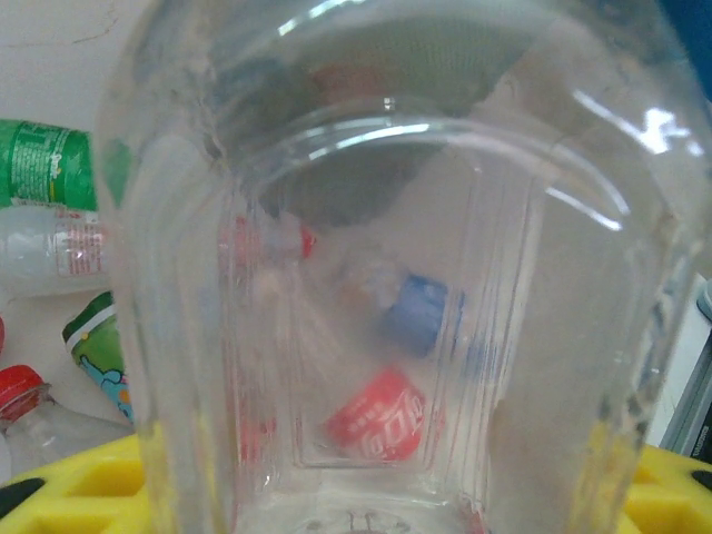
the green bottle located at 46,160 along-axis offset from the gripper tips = 8.1 inches
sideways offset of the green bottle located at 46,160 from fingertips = 7.8 inches left
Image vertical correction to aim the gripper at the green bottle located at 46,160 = Up
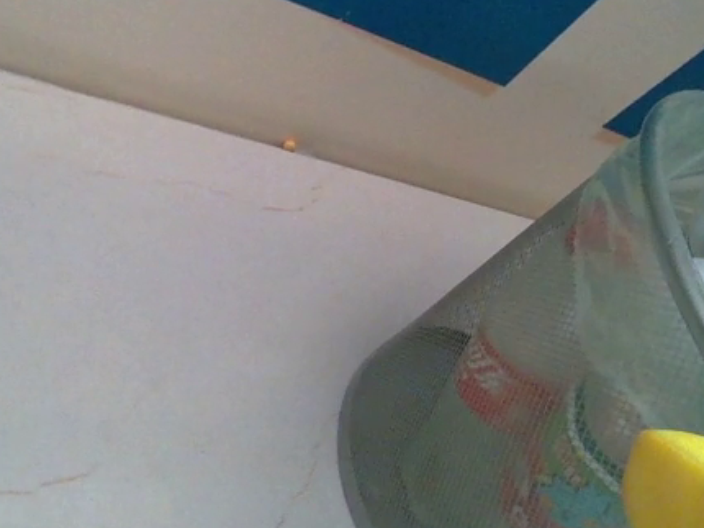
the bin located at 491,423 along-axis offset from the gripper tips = 7.1 inches
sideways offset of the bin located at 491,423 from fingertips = 3.9 inches right
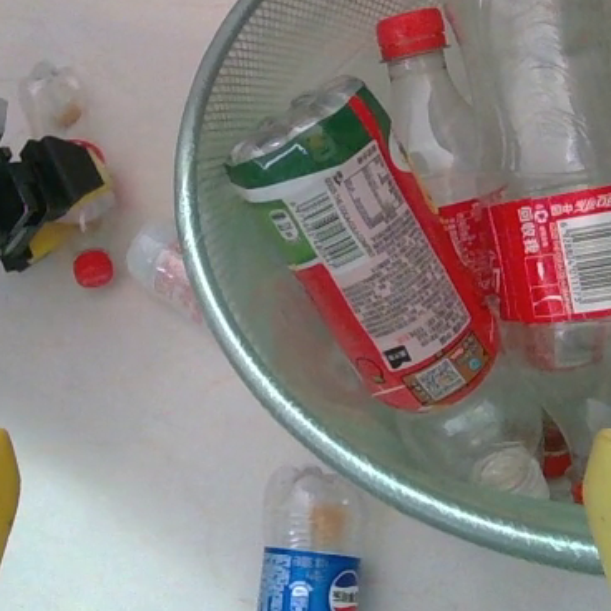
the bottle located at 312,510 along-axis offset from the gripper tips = 7.6 inches
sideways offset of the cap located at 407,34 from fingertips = 1.9 inches right
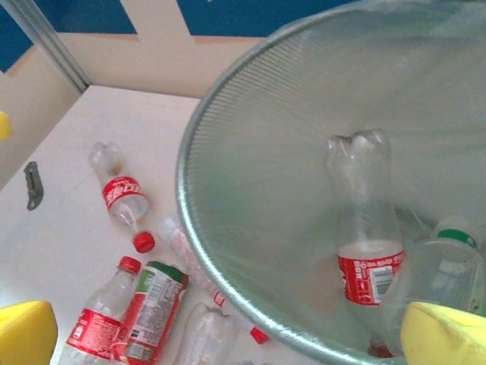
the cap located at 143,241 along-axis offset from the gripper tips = 13.7 inches
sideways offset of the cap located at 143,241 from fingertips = 4.7 inches left
